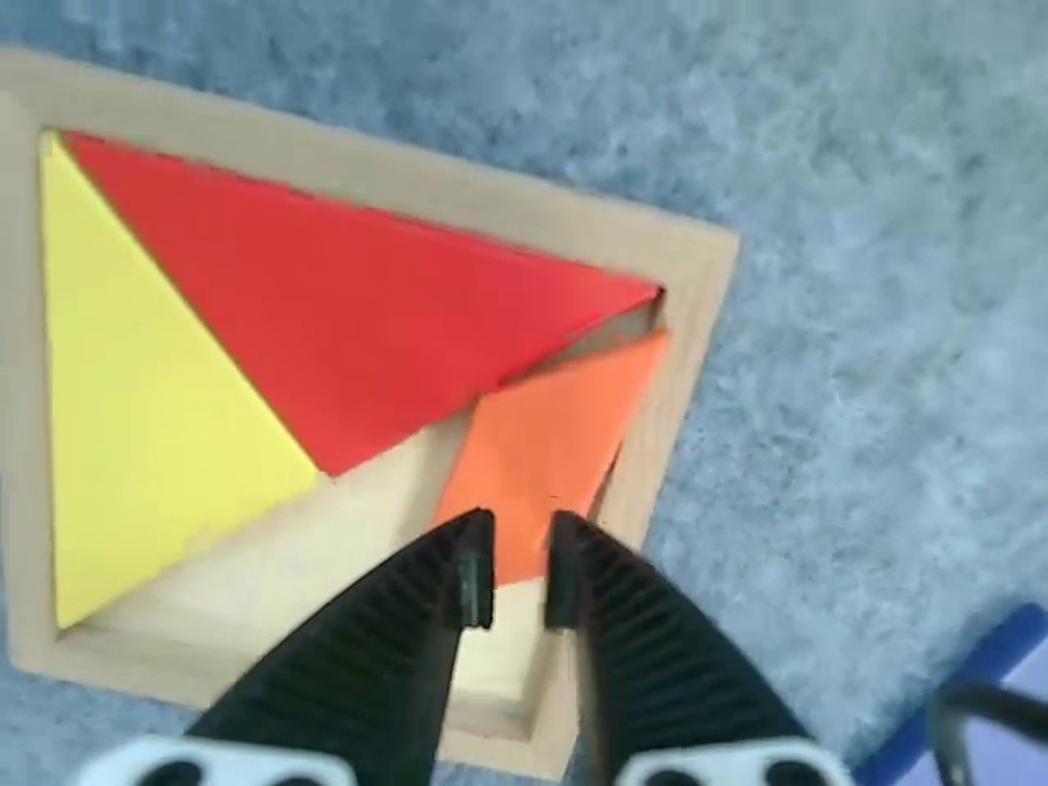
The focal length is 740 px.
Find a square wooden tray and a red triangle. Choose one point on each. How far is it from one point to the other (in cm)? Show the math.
Square wooden tray: at (172, 642), depth ≈ 15.6 cm
Red triangle: at (369, 323), depth ≈ 12.5 cm
Difference across the image ≈ 8.0 cm
Depth difference = 15.6 − 12.5 = 3.1 cm
Total distance = √(difference across the image² + depth difference²) = √(8.0² + 3.1²) = 8.6 cm
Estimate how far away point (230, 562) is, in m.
0.152
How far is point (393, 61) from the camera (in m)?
0.119
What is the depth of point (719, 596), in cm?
15.5
